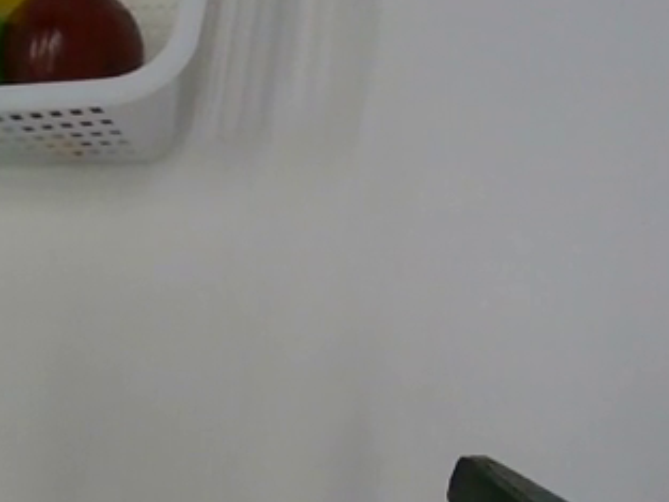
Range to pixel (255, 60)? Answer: Depth: 502 mm.
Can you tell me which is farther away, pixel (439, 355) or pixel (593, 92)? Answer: Looks like pixel (593, 92).
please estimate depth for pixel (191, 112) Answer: Roughly 487 mm.
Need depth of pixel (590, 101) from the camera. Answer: 471 mm, roughly.
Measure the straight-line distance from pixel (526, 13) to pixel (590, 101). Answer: Straight line: 68 mm.
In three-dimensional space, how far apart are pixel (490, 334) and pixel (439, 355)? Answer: They're about 26 mm apart.
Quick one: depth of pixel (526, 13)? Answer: 503 mm or so.
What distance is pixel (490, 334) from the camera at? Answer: I'd say 410 mm.
